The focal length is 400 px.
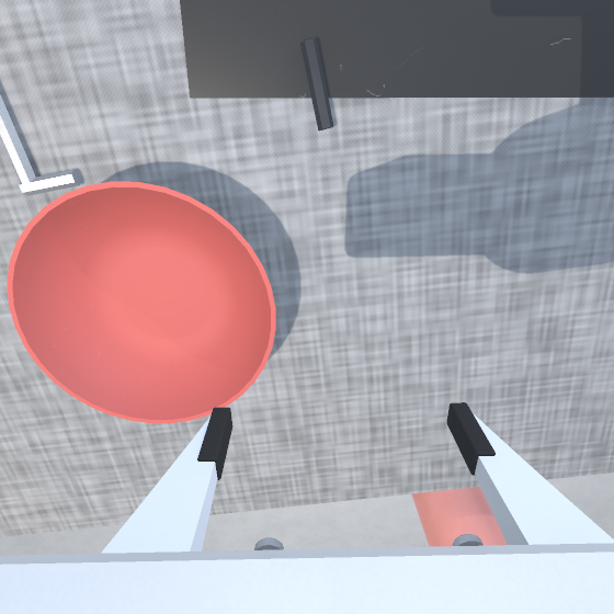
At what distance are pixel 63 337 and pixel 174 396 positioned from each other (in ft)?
0.274

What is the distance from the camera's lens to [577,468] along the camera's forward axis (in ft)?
1.177

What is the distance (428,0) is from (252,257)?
0.172 m

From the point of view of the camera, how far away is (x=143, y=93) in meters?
0.236

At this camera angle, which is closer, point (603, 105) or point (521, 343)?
point (603, 105)

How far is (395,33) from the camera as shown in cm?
22.6

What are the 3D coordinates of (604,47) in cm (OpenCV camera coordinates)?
(17.3, -15.0, 23.1)

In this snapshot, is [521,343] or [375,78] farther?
[521,343]

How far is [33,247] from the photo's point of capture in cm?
23.3

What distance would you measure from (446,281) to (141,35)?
24.4 cm

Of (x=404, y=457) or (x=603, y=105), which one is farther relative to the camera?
(x=404, y=457)

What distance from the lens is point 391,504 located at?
1460mm

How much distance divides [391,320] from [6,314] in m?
0.281

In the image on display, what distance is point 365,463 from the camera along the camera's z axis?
1.147 feet

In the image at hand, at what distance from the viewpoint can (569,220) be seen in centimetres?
27.2

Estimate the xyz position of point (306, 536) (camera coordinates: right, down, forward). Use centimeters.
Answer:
(-0.2, 87.1, 151.2)

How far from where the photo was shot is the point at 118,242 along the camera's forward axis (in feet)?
0.866
